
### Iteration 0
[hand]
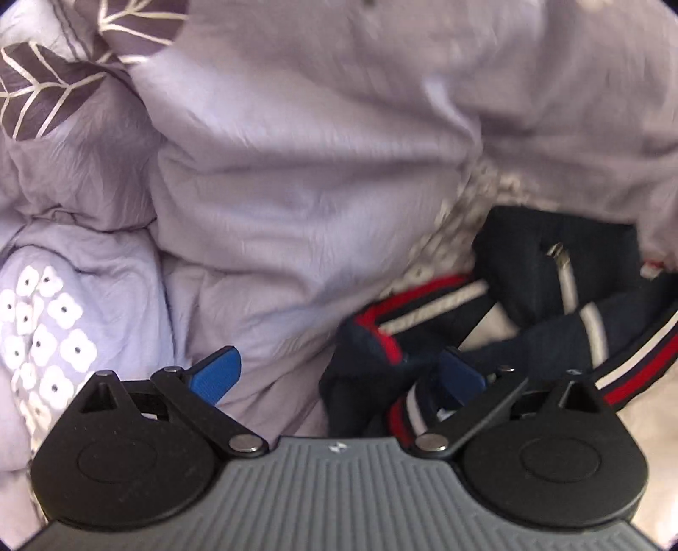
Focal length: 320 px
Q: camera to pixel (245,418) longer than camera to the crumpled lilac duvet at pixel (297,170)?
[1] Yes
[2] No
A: [1]

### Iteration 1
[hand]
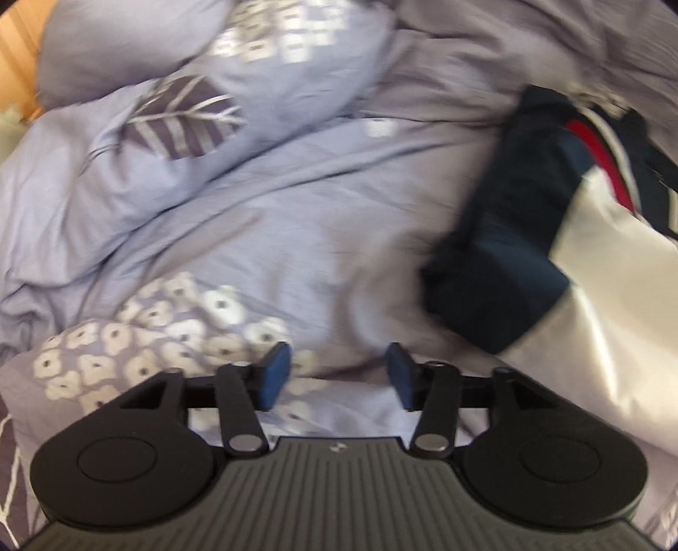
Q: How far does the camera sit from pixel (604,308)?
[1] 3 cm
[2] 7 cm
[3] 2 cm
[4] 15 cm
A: [4]
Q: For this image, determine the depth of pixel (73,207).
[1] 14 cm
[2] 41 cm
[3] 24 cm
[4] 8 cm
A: [1]
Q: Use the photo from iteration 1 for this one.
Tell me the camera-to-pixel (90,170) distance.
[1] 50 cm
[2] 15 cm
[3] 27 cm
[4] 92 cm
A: [2]
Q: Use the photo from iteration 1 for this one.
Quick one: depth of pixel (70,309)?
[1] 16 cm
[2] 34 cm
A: [1]
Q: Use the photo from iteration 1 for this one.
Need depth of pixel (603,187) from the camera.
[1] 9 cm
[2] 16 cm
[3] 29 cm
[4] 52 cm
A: [2]
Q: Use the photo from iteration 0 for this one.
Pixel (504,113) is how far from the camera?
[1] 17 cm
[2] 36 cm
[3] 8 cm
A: [1]
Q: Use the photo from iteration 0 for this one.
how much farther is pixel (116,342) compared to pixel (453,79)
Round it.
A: 3 cm
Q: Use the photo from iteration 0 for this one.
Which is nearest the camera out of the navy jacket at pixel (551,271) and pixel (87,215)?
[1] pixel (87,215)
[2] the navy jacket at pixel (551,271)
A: [1]
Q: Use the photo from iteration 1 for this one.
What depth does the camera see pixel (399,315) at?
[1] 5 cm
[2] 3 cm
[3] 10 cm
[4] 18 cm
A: [4]
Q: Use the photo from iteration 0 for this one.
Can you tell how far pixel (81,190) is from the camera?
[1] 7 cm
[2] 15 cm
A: [2]
